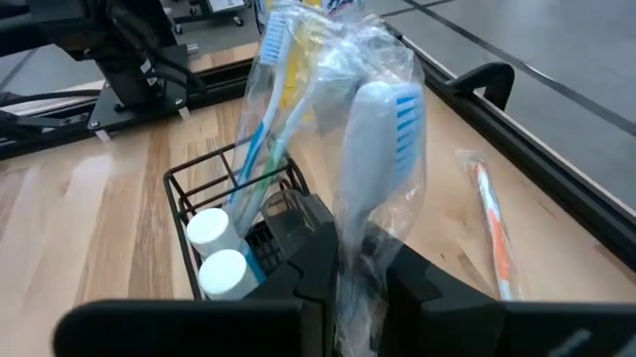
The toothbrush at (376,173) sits 38 millimeters from the gripper's fingertips.
